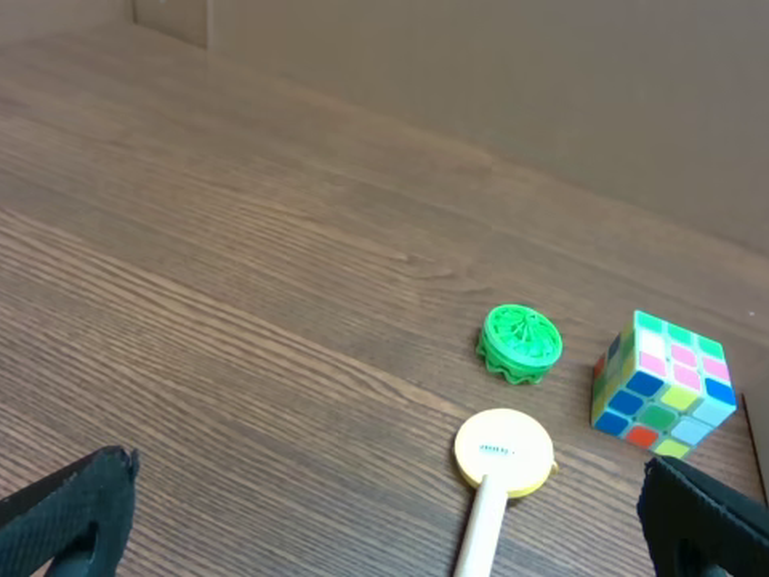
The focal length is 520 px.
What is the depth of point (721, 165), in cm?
53.1
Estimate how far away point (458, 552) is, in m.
0.24
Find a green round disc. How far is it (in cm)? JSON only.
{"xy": [519, 343], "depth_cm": 32.9}
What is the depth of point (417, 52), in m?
0.56
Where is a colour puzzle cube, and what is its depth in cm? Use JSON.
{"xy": [665, 401], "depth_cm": 28.9}
